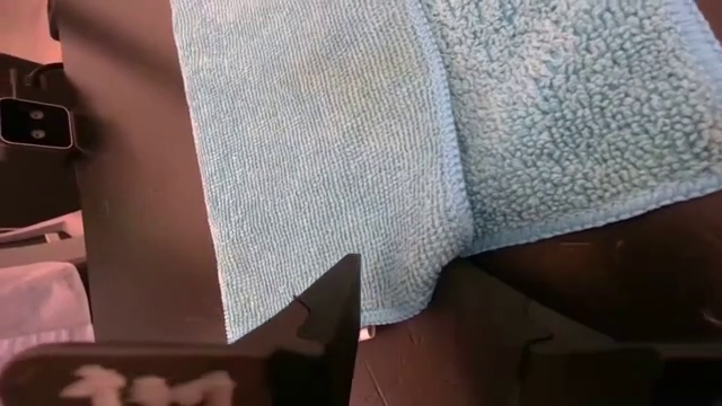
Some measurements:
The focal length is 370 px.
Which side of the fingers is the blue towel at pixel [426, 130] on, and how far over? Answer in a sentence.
Measured left/right from the fingertips, the blue towel at pixel [426, 130] sits 0.007 meters to the right.
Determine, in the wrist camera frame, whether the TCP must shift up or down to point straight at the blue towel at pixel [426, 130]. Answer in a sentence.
Seen from the hand camera, aiming at the blue towel at pixel [426, 130] calls for a shift up.
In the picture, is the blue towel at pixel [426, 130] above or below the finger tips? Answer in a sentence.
The blue towel at pixel [426, 130] appears above the finger tips in the picture.
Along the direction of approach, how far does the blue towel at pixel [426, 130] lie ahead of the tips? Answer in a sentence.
The fingertips would draw level with the blue towel at pixel [426, 130] after a forward move of 0.006 meters.
